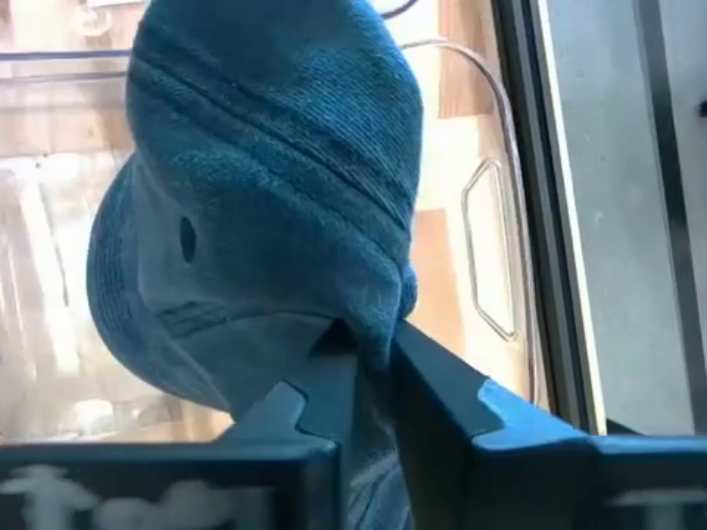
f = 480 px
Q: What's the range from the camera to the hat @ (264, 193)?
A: 3.7 inches.
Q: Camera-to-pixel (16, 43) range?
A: The camera is 9.2 inches from pixel (16, 43).
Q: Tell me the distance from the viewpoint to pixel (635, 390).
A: Estimated at 53.7 inches.
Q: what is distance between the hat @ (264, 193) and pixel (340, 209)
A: Best guess: 0.6 inches.
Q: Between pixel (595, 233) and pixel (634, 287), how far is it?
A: About 7.8 inches.
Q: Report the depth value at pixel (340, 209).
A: About 3.6 inches from the camera.
